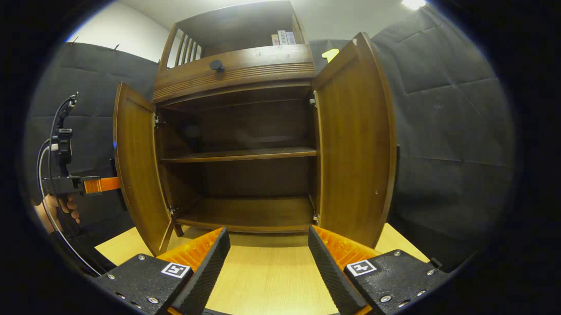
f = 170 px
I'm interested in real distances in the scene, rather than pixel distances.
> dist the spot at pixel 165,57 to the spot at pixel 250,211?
The actual distance between the spot at pixel 165,57 and the spot at pixel 250,211 is close to 32.4 inches.
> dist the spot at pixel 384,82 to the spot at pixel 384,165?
The actual distance between the spot at pixel 384,82 and the spot at pixel 384,165 is close to 4.5 inches.
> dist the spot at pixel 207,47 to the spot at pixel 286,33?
The actual distance between the spot at pixel 207,47 and the spot at pixel 286,33 is close to 18.8 inches.
